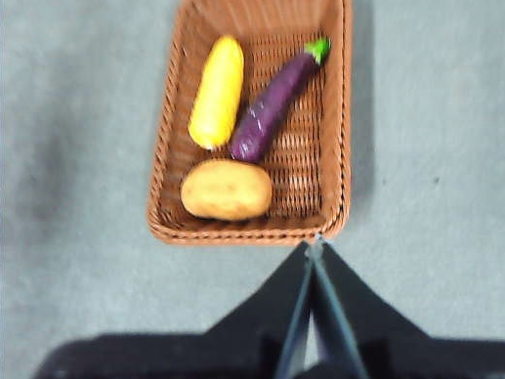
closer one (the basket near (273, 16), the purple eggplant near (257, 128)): The purple eggplant
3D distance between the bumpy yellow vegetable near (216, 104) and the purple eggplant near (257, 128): 54 mm
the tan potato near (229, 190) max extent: 83 mm
